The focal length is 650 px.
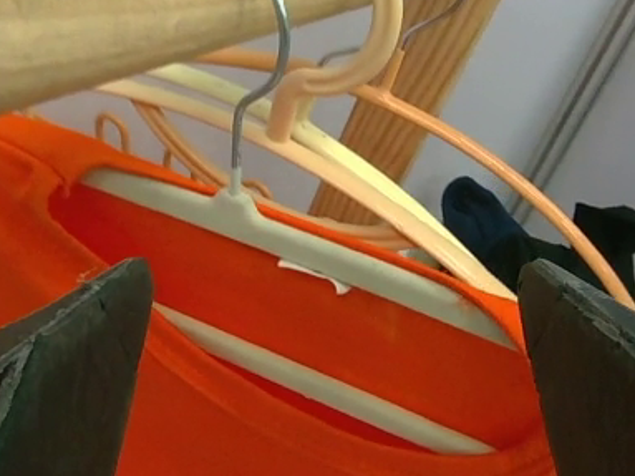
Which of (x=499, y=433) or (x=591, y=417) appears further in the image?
(x=499, y=433)

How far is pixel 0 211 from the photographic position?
24.1 cm

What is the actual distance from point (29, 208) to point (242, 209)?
3.25 inches

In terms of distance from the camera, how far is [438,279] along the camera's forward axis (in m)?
0.201

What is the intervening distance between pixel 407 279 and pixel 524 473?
0.235 ft

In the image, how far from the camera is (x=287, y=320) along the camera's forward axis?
225 millimetres

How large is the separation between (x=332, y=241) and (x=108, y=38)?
0.321ft

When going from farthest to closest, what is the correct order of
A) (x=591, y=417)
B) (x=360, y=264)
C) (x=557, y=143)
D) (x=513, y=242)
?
1. (x=557, y=143)
2. (x=513, y=242)
3. (x=360, y=264)
4. (x=591, y=417)

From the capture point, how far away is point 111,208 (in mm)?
229

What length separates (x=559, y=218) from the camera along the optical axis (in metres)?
0.303

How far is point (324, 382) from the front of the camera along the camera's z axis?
229 mm

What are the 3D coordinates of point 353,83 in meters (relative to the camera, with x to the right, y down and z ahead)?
(0.013, -0.053, 0.219)

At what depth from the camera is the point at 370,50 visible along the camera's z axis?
20.9cm

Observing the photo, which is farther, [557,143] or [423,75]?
[557,143]

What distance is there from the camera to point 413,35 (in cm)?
33.8

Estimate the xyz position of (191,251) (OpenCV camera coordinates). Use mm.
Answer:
(-43, 4, 226)

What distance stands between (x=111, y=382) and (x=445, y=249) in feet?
0.482

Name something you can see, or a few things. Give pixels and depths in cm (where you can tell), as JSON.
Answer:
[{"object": "white hanger", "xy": [365, 266]}, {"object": "rail", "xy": [40, 17], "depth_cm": 12.2}]
